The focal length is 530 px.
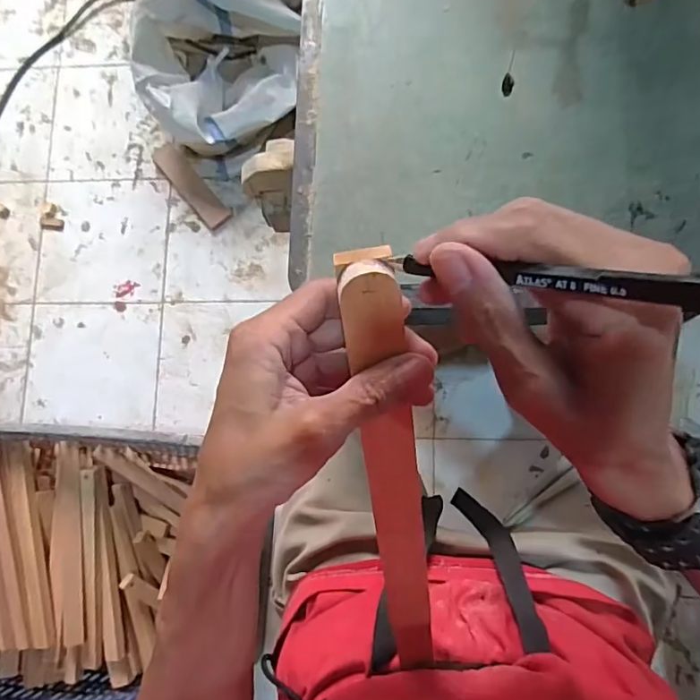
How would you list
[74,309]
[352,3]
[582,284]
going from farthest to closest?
[74,309] > [352,3] > [582,284]

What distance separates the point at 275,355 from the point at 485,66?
40.4 centimetres

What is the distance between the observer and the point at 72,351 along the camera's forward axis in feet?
3.909

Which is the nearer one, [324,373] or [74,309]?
[324,373]

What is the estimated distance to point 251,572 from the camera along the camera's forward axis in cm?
25.2

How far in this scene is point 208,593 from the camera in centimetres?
23.5

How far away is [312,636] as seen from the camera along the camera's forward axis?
1.439 ft

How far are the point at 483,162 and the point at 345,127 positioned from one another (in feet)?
0.415

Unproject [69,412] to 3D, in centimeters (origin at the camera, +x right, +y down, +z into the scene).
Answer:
(-62.9, 14.8, 117.3)

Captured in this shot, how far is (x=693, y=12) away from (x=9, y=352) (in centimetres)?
132.3

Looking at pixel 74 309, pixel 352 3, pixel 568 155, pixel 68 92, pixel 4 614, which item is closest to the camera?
pixel 568 155

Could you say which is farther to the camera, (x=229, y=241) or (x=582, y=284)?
(x=229, y=241)

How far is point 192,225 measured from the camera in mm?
1243

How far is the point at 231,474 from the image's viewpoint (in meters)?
0.212

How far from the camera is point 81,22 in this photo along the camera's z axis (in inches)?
55.93

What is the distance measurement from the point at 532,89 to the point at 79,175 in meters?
1.155

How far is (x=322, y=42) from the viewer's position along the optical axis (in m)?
0.523

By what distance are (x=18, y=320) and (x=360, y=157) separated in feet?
3.492

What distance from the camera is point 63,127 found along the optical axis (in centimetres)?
134.2

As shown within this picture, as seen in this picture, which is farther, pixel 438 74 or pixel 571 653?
pixel 438 74

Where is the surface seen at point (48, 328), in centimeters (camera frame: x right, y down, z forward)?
(-68.4, -3.7, 120.9)

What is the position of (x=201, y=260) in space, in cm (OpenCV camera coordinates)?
(-33.8, -19.1, 123.2)

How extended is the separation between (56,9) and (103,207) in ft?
1.877
